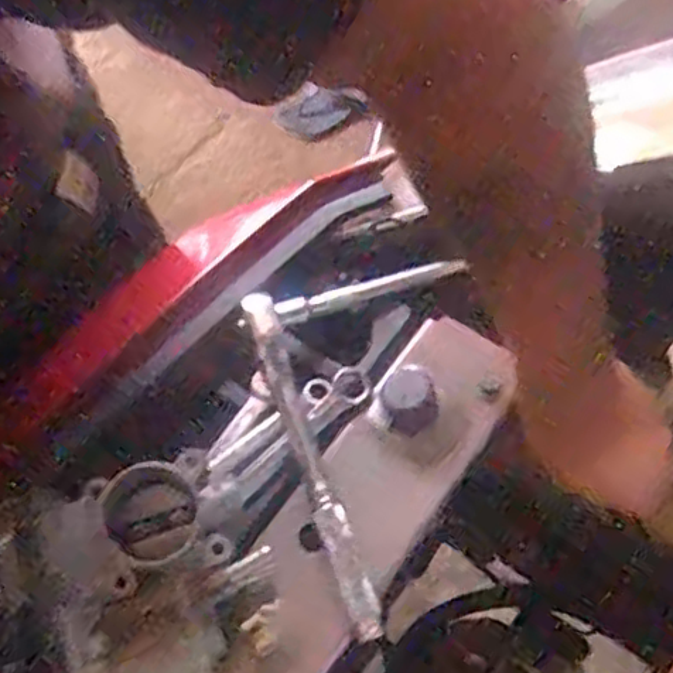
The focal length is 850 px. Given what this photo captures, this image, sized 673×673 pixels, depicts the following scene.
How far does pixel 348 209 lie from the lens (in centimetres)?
54.4

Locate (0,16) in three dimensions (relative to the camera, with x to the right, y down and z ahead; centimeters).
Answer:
(-20.1, -19.2, 49.1)

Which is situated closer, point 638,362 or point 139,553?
point 139,553

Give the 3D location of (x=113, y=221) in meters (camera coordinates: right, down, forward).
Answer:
(-0.144, -0.074, 0.538)

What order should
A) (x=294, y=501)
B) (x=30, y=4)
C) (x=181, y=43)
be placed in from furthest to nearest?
(x=181, y=43) → (x=30, y=4) → (x=294, y=501)

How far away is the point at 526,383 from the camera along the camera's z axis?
54.0 centimetres

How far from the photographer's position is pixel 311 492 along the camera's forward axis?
0.448 meters

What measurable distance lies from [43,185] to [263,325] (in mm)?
175

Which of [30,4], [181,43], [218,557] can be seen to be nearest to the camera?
[218,557]

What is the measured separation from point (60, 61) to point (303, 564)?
0.335 metres

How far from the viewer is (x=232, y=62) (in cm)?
54.6

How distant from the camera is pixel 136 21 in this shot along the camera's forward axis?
1.770 ft

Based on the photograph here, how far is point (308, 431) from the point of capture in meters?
0.466

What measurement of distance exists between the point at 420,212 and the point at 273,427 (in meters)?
0.162

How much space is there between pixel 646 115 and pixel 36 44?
369 mm

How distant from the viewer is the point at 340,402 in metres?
0.483

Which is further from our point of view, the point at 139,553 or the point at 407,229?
the point at 407,229

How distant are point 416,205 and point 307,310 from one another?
99 mm

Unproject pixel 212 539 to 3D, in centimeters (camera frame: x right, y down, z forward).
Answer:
(-6.0, 9.8, 41.1)

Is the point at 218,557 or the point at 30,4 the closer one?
the point at 218,557

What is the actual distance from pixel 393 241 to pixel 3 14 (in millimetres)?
274

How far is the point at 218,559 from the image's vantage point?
1.338 feet

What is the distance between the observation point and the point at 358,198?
1.776ft
